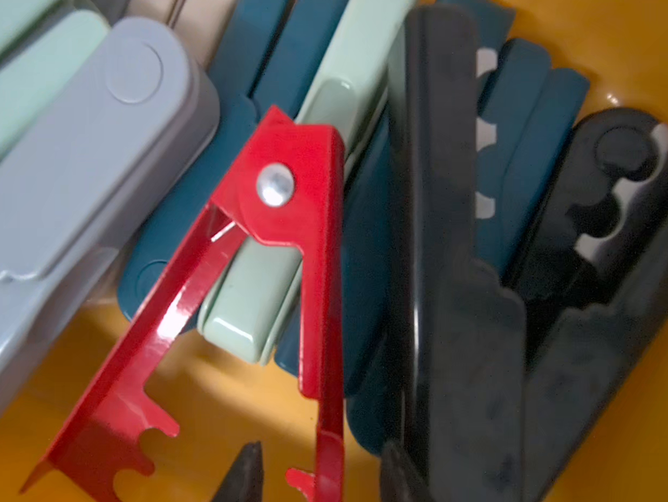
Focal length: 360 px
Depth aside, aligning with the red pliers at [290, 202] needs a move of 0.9 cm to the left and 5.9 cm up.
